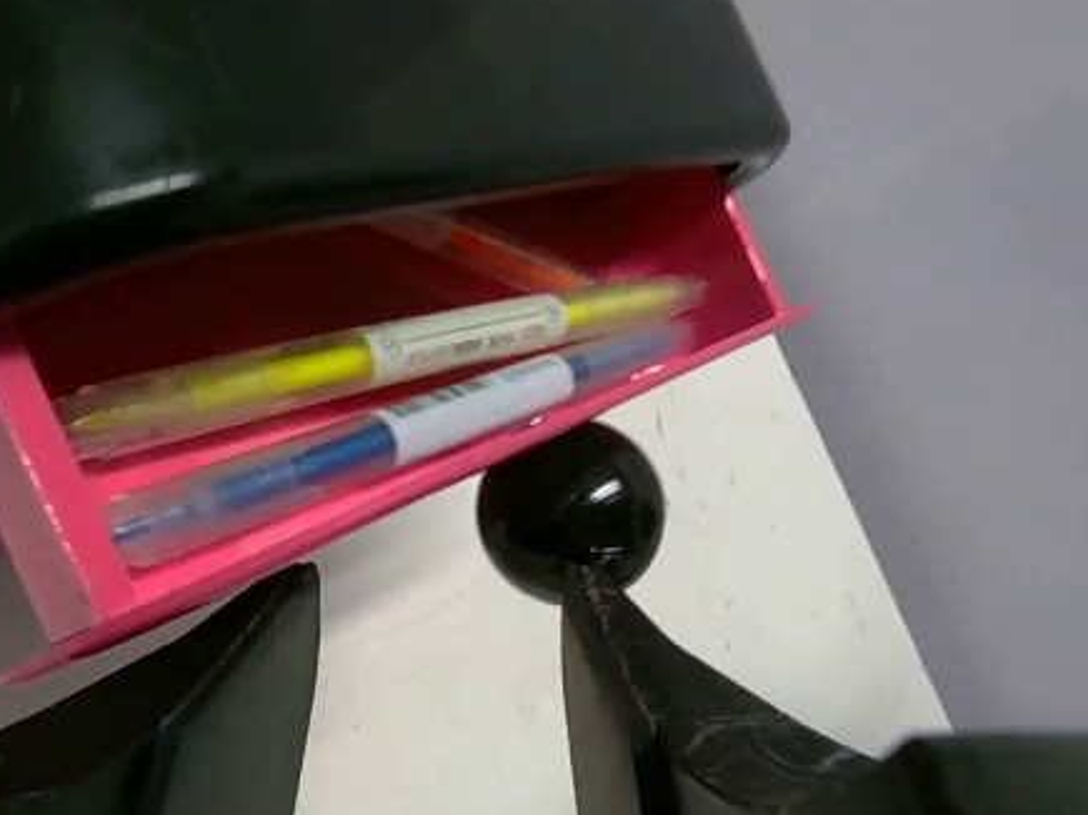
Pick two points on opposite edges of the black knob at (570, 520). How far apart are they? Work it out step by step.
Physical size ≈ 3.0 cm
Edge pixels: (491, 558), (656, 480)
Size in the image = √((656 - 491)² + (558 - 480)²) = 183 px
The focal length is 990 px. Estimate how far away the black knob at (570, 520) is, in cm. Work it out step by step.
Depth = focal length · physical size / size in the image = 990 · 3.0 / 183 = 16.2 cm
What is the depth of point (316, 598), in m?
0.153
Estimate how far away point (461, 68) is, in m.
0.123
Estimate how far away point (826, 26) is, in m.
0.586
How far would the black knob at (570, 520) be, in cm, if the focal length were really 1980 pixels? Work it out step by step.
Depth = focal length · physical size / size in the image = 1980 · 3.0 / 183 = 32.5 cm
